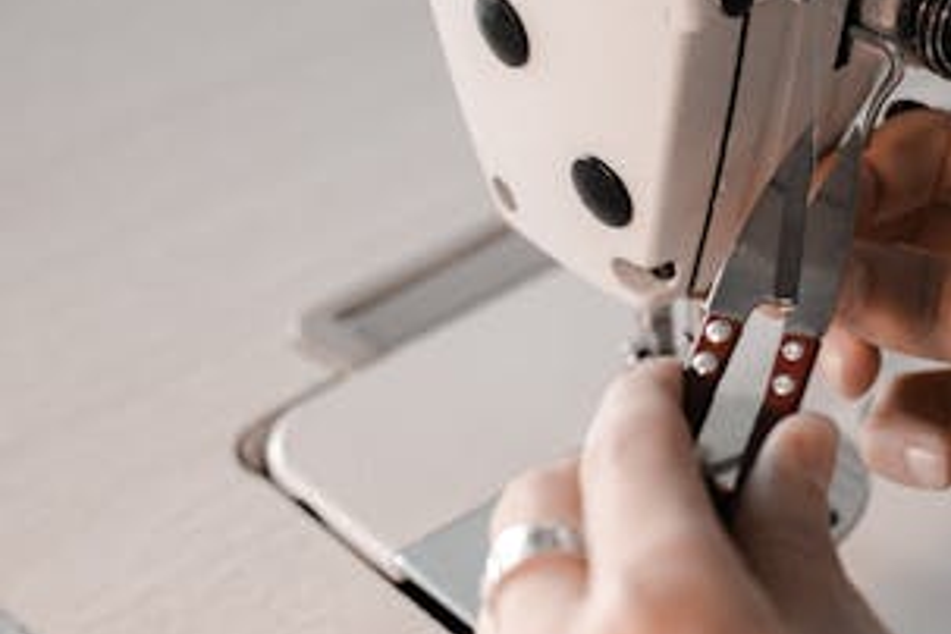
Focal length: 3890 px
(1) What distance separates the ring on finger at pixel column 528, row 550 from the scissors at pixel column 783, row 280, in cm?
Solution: My estimate is 11.3 centimeters.
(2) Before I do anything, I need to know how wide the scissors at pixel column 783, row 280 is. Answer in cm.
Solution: I'd estimate 2.6 centimeters.
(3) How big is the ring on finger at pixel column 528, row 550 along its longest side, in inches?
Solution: Maybe 0.8 inches.
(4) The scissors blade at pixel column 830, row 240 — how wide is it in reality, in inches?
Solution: 0.4 inches, roughly.
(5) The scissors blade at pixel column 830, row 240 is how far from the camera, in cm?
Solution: About 86.4 centimeters.
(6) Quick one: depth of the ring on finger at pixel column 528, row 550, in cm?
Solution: About 77.8 centimeters from the camera.
